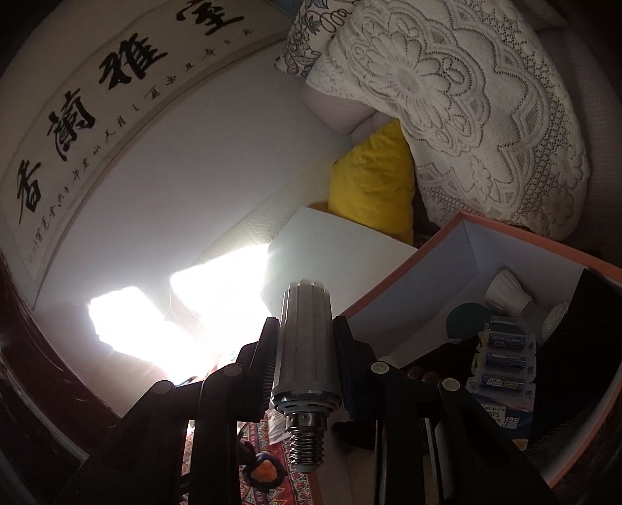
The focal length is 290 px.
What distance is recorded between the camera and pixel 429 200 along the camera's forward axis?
51.7cm

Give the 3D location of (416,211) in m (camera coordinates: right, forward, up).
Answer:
(0.258, 0.559, 0.137)

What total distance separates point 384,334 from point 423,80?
1.375ft

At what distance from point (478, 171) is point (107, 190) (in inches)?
42.69

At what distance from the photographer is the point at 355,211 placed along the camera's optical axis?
602 mm

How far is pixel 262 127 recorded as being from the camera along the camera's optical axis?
735mm

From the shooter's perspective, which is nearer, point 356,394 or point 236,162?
point 356,394

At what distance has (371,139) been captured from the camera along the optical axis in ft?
1.81

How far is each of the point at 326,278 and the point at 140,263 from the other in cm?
65.1

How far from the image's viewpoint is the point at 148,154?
2.223 ft

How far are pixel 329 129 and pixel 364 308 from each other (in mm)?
679

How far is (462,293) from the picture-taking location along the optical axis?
0.36 meters

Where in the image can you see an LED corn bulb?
(305,350)

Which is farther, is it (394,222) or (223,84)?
(223,84)

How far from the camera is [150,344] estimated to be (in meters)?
0.79

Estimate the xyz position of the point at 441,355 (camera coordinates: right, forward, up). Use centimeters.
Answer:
(14.3, 23.6, -9.5)

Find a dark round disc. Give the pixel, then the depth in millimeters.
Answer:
(467,321), 294 millimeters

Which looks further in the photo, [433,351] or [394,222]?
[394,222]

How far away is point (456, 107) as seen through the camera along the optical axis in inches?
11.46

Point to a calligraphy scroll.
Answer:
(97,117)
